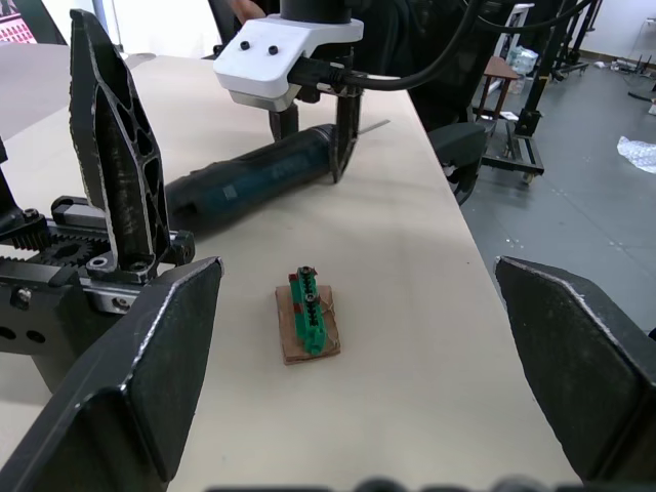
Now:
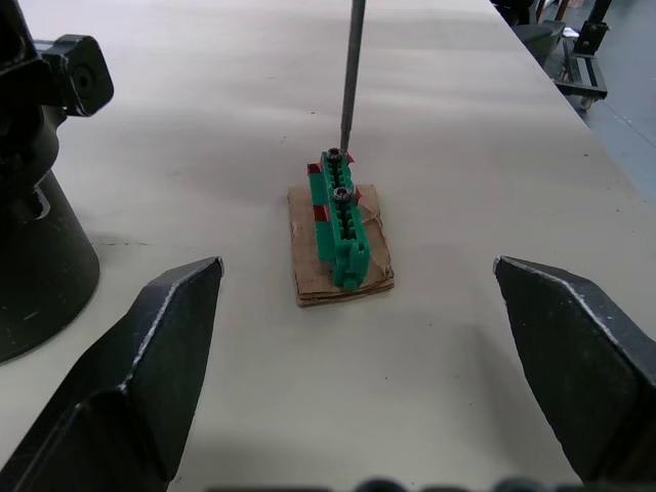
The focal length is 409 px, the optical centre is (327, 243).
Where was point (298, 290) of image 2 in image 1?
[284, 355]
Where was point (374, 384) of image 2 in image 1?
[327, 408]
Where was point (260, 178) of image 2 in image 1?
[257, 280]
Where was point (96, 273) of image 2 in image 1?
hidden
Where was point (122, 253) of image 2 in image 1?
hidden
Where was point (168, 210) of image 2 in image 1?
hidden
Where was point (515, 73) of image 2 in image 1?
[432, 195]
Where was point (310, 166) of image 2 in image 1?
[290, 275]
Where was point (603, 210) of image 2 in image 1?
[472, 302]
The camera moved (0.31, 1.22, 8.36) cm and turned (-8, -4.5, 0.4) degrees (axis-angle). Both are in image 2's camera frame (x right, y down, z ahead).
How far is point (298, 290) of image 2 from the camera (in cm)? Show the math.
Match in image 1: (284, 355)
Lens distortion: small
Without the rotation = (284, 355) rotated by (8, 4.5, -0.4) degrees = (318, 295)
Parallax in x = 318 − 298 = 20 px
Pixels from centre = 318 − 327 = -9 px
Depth = (focal length × move right − pixels from centre × move ahead) / parallax = (409 × 0.31 − (-9) × 8.36) / 20 = (126.79 − (-75.24)) / 20 = 202.03 / 20 = 10.1 cm
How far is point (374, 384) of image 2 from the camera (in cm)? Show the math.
Match in image 1: (327, 408)
Lens distortion: small
Without the rotation = (327, 408) rotated by (8, 4.5, -0.4) degrees = (359, 345)
Parallax in y = 345 − 384 = -39 px
Pixels from centre = 345 − 243 = 102 px
Depth = (focal length × move down − pixels from centre × move ahead) / parallax = (409 × 1.22 − 102 × 8.36) / (-39) = (498.98 − 852.72) / (-39) = -353.74 / (-39) = 9.1 cm
